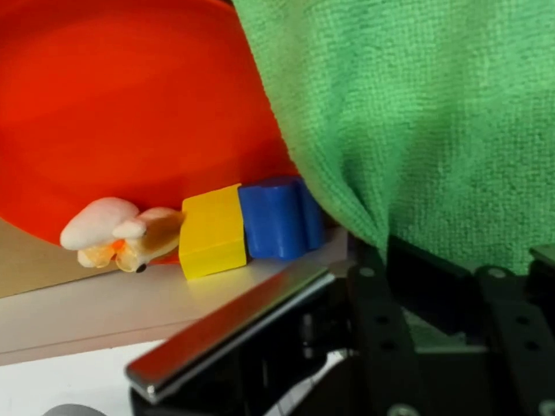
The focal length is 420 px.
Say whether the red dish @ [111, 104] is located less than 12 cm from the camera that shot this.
no
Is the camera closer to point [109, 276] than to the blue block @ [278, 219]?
no
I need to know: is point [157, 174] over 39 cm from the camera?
no
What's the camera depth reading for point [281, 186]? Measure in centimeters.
roughly 22.4 cm
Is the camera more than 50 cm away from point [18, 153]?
no
